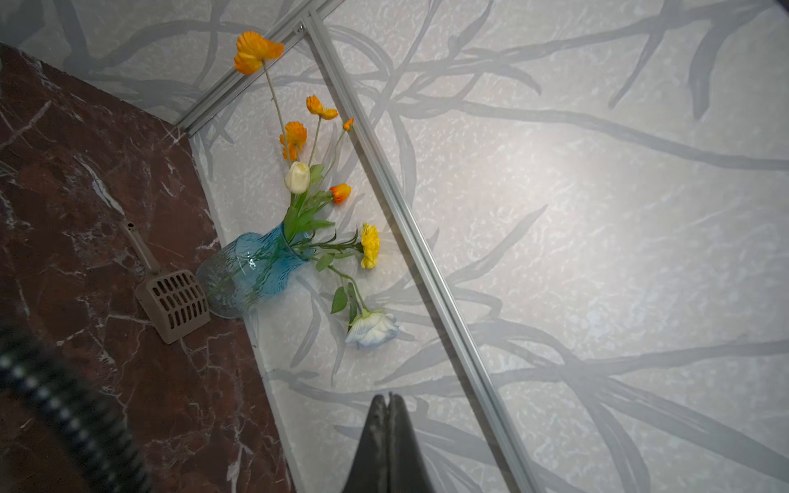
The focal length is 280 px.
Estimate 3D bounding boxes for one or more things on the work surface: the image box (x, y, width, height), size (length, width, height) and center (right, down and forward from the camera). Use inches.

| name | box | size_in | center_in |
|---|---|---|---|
| brown slotted litter scoop | [120, 221, 90, 123] | [7.6, 2.8, 1.0] | [-14.9, 1.8, 16.9] |

